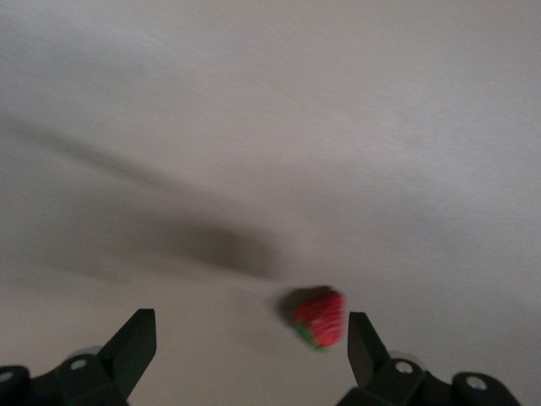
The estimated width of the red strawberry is 3 centimetres.
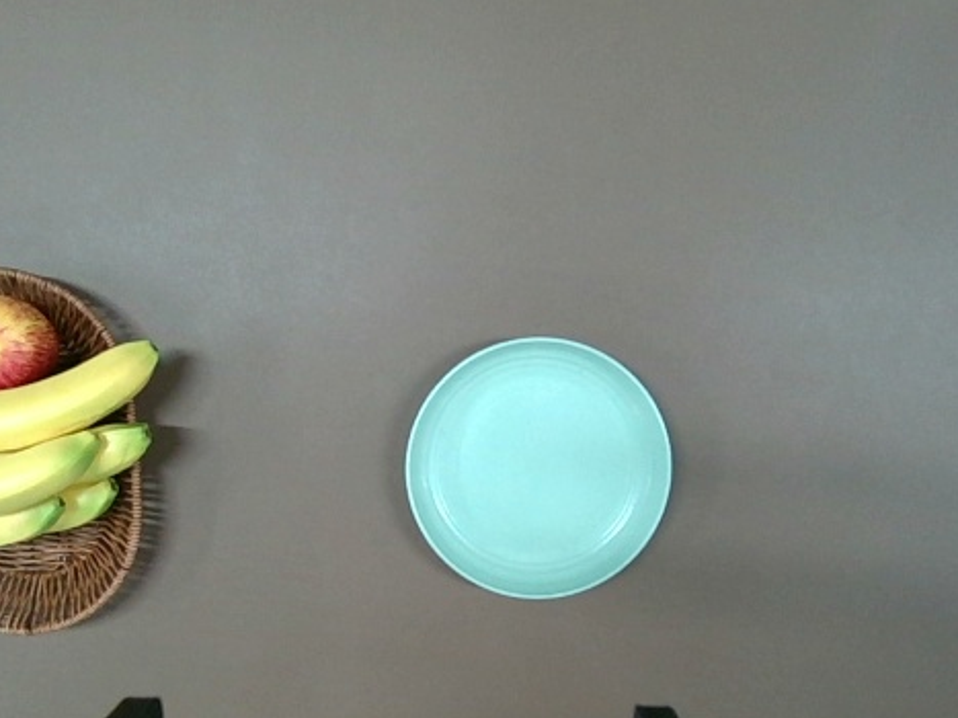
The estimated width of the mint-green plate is 20 centimetres.
